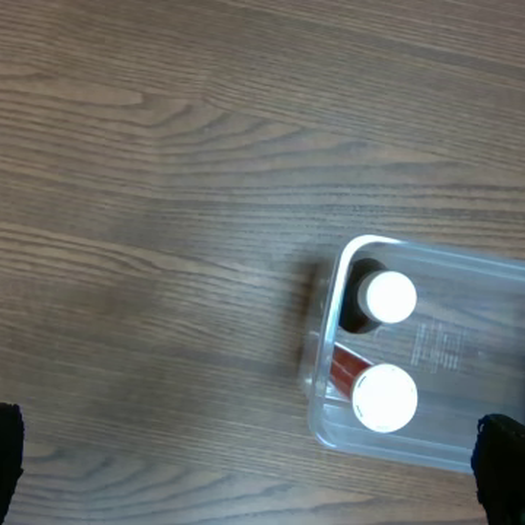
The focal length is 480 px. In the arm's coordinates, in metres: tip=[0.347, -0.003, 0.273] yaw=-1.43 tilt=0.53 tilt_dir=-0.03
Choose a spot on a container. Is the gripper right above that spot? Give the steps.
Container: at (464, 344)
Going straight down, the gripper lands at: (210, 328)
Offset right in the image ≈ 0.209 m
Offset up in the image ≈ -0.013 m
Image right, in the arm's axes = (cos(yaw), sin(yaw)) = (cos(-1.43), sin(-1.43)) = (0.140, -0.990)
Image up, in the arm's axes = (-sin(yaw), cos(yaw)) = (0.990, 0.140)
Move = offset right × image right + offset up × image up = 0.209 × (0.140, -0.990) + (-0.013) × (0.990, 0.140) = (0.016, -0.209) m
Goal = tip + move = (0.347, -0.003) + (0.016, -0.209) = (0.363, -0.212) m
Length of the move = √(0.016² + (-0.209)²) = 0.210 m
Lined up (within 0.02 m)? 0.210 ≥ 0.02, so no
